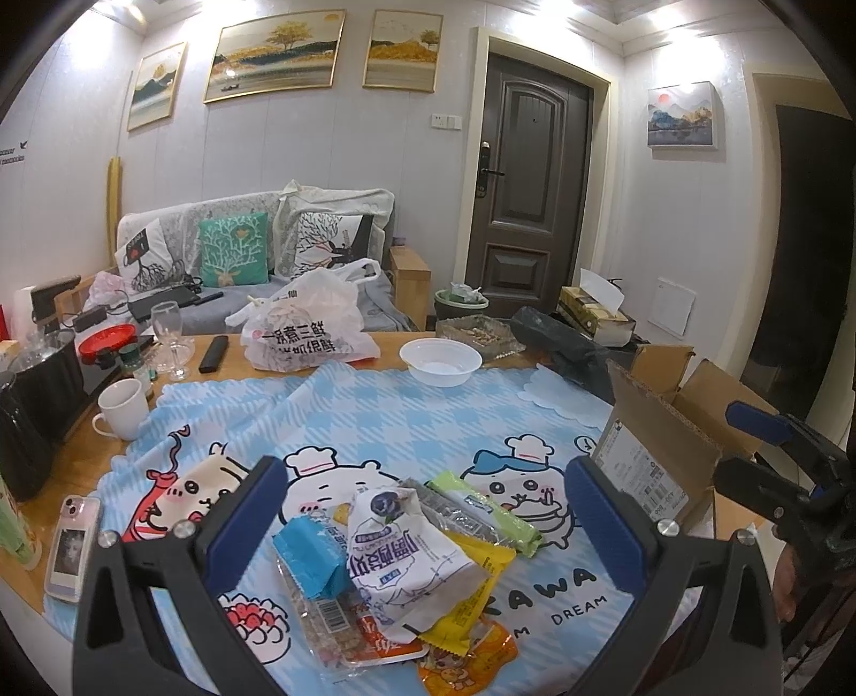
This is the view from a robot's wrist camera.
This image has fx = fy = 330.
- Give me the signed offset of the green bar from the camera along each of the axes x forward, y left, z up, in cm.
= (31.1, -6.1, -15.0)
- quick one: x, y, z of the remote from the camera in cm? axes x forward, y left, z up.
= (55.6, 42.7, 2.0)
